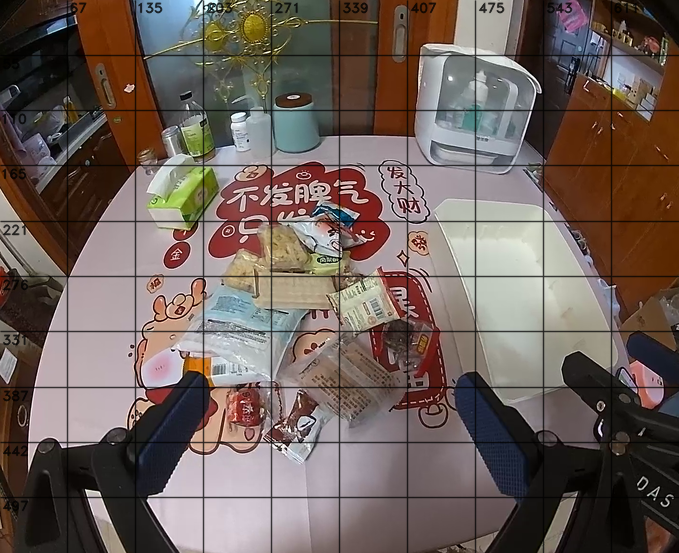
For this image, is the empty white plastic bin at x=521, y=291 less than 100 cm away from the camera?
yes

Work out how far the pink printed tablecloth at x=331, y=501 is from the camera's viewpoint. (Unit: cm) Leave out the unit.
26.0

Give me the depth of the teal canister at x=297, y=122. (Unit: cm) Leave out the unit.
61.1

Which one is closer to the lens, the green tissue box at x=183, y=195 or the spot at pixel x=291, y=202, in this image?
green tissue box at x=183, y=195

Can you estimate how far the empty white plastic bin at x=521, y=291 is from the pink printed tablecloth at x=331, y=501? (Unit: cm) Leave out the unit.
43.1

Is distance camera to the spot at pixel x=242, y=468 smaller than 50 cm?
yes

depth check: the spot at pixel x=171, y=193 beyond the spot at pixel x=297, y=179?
no

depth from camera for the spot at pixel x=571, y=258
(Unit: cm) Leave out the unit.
37.8

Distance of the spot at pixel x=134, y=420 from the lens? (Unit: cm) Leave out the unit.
29.9

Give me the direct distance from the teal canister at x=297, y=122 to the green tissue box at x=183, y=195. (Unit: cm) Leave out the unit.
31.1

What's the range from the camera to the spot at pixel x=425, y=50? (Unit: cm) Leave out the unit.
48.3

